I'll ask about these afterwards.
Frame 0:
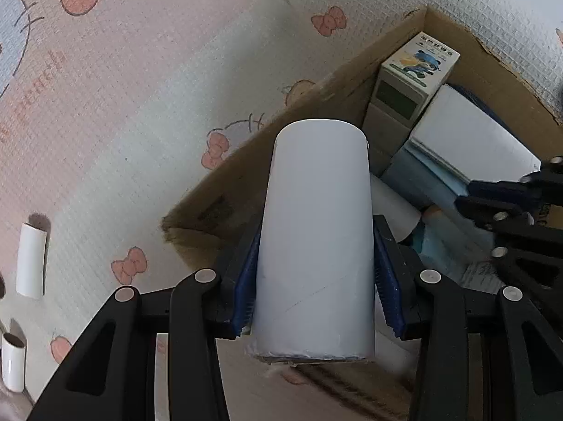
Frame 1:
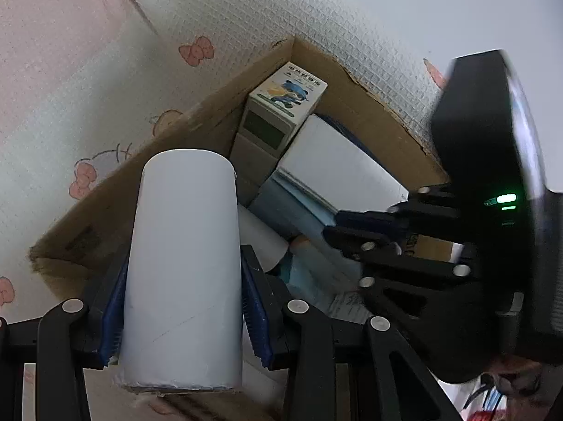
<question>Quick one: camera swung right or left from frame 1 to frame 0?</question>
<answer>left</answer>
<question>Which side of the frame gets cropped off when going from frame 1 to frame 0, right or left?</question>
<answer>right</answer>
